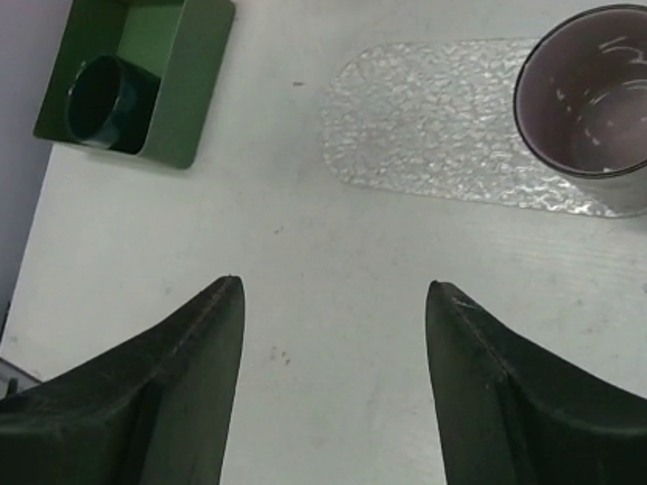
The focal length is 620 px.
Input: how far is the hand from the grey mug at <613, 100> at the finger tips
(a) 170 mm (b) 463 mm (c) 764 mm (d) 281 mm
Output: (d)
